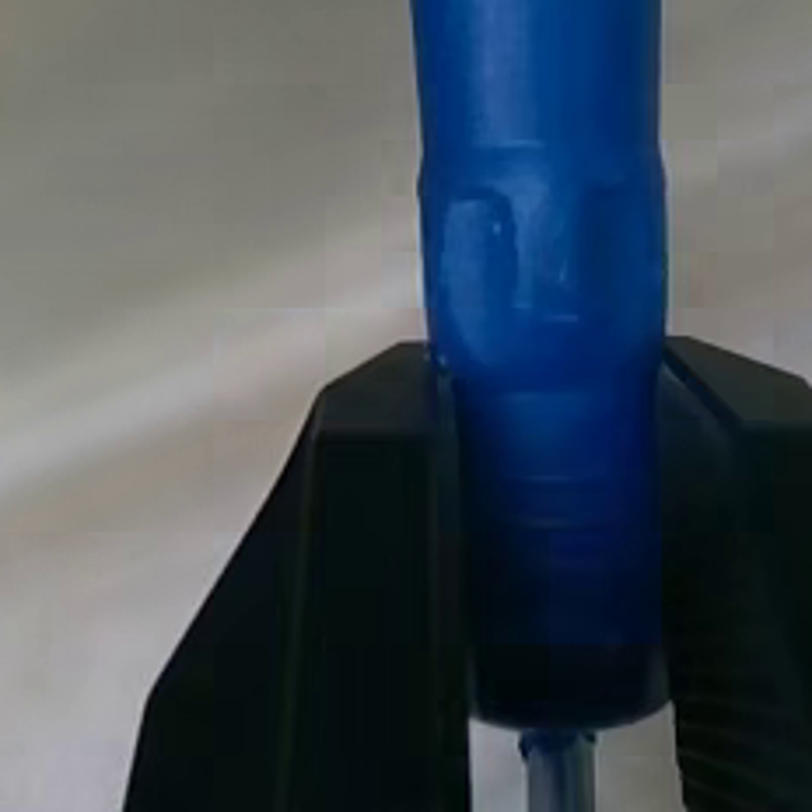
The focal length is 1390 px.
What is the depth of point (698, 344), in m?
0.096
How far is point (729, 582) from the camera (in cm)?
7.6
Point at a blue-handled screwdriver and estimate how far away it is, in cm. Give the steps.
Location: (530, 78)
Edges: (425, 269), (663, 269)
Apparent size = 663 - 425 = 238 px
True size ≈ 1.6 cm
Distance from the camera = focal length · true size / apparent size = 1390 · 1.6 / 238 = 9.3 cm
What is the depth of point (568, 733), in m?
0.092
